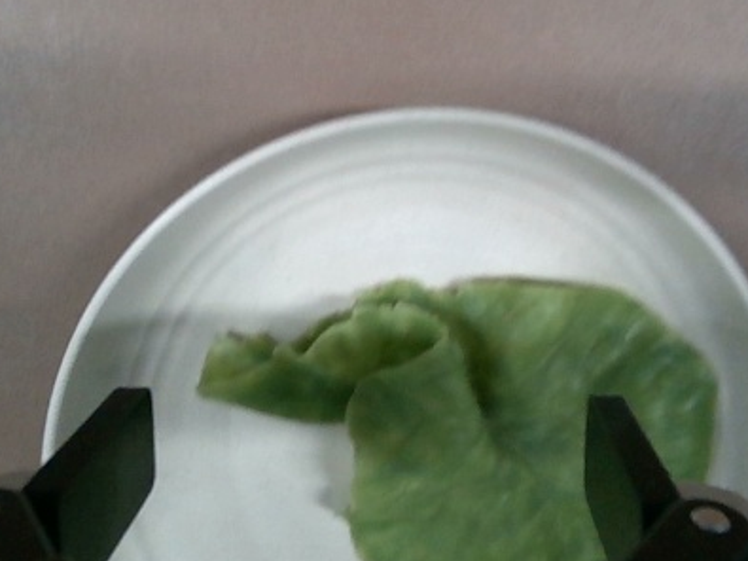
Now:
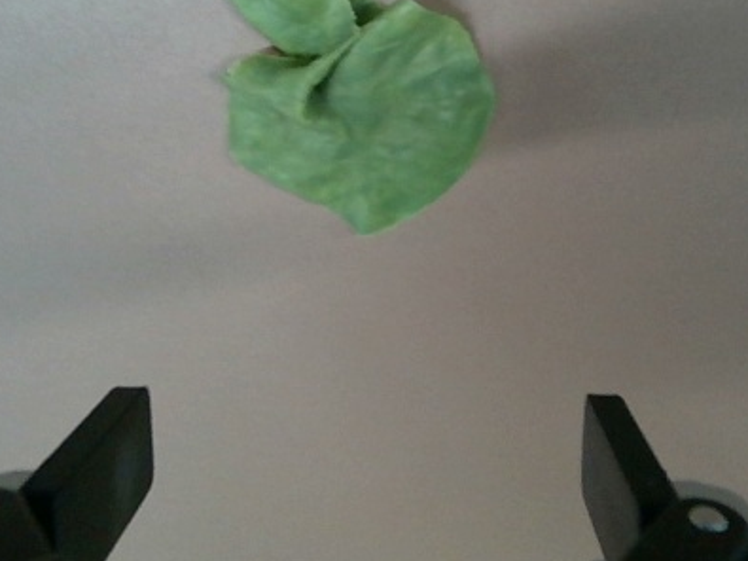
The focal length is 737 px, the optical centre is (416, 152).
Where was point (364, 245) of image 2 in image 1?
out of view
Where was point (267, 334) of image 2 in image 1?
out of view
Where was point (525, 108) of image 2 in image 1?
out of view
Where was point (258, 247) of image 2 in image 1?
out of view
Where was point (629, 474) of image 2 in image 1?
on the gripper
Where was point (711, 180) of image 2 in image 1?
out of view
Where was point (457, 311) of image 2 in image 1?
out of view
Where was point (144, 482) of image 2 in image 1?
on the gripper
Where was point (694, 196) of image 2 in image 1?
out of view
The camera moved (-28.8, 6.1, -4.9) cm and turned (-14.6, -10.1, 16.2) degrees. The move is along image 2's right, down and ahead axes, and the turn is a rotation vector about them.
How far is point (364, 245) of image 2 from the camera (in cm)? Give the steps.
Match in image 1: out of view, so can't triangulate
Depth by eye ≈ 31.6 cm
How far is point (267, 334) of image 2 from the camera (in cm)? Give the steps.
Match in image 1: out of view, so can't triangulate
Depth by eye ≈ 33.2 cm
